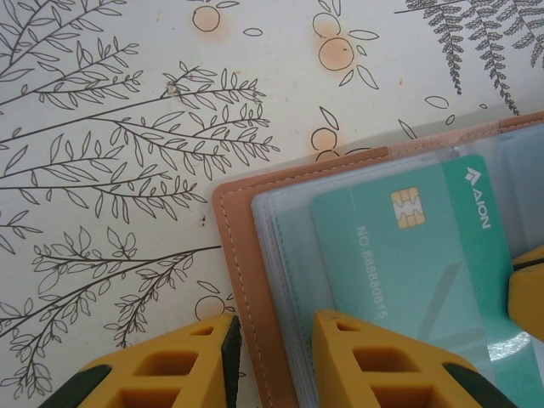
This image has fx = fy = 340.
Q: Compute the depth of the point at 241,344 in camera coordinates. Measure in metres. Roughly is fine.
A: 0.10 metres
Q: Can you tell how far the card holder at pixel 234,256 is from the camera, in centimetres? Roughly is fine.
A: 10 centimetres
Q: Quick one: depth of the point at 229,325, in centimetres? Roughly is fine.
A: 8 centimetres
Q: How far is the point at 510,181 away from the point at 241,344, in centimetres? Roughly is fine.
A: 10 centimetres
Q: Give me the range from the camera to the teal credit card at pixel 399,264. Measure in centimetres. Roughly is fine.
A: 10 centimetres
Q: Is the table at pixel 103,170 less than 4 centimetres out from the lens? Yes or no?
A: No
